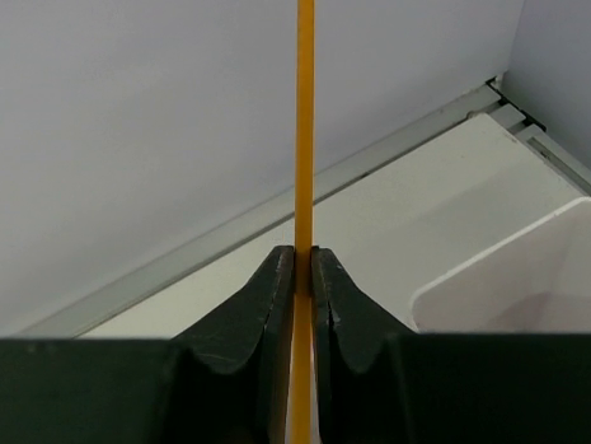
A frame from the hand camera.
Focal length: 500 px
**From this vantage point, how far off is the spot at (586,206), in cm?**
About 20.2 centimetres.

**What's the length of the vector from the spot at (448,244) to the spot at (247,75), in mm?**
Straight line: 176 millimetres.

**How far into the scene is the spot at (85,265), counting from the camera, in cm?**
Looks like 34.9 centimetres.

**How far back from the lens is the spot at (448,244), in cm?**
34.6 centimetres from the camera.

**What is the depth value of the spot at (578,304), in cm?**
It's 24.4 centimetres away.

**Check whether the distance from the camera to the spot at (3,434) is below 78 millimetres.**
yes

